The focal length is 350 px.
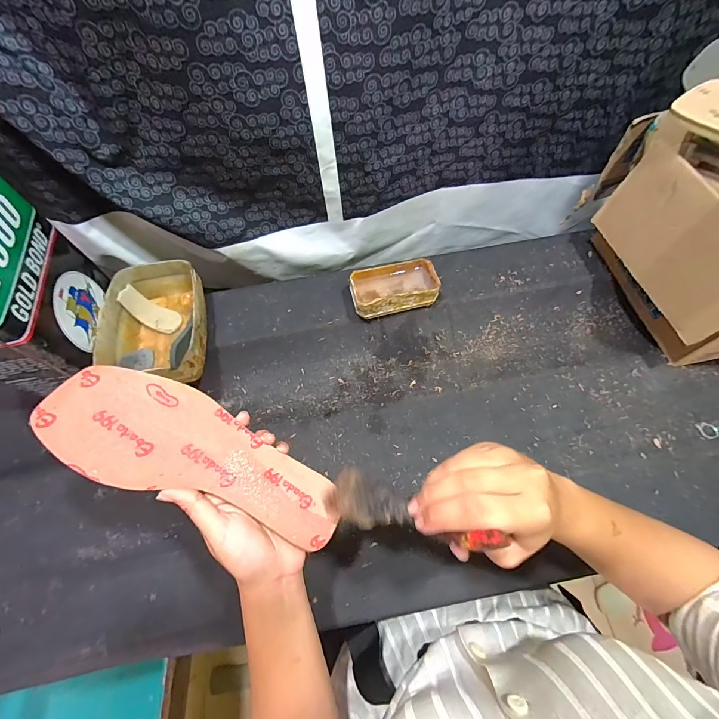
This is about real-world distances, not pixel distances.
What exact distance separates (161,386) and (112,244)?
0.55 meters

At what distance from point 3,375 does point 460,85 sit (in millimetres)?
739

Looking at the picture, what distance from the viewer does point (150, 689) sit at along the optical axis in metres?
0.55

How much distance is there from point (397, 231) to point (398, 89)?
0.27 m

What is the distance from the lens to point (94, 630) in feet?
1.21

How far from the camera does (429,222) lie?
2.543ft

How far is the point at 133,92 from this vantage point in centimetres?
46.0

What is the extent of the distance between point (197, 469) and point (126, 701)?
56.1 cm

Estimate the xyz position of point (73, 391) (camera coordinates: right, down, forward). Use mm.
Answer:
(-214, 24, 259)

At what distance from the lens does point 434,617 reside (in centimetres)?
36.6

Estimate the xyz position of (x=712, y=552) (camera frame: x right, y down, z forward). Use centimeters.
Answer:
(30.3, 16.6, 30.4)

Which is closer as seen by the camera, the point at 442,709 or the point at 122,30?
the point at 442,709

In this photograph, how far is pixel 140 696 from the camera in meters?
0.54

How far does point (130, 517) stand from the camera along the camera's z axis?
1.364ft

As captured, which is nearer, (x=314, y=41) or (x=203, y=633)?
(x=203, y=633)

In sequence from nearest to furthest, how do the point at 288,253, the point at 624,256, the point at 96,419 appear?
the point at 96,419 → the point at 624,256 → the point at 288,253

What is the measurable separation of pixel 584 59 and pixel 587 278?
1.088 feet

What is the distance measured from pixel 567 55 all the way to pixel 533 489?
2.150 ft

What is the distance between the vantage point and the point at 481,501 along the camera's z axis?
20.6 centimetres

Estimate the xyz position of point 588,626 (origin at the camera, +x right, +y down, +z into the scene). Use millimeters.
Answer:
(234, 274, 363)

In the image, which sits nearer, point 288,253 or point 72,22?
point 72,22

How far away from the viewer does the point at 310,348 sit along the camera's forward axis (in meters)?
0.53

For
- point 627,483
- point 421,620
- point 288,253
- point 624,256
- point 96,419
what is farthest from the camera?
point 288,253
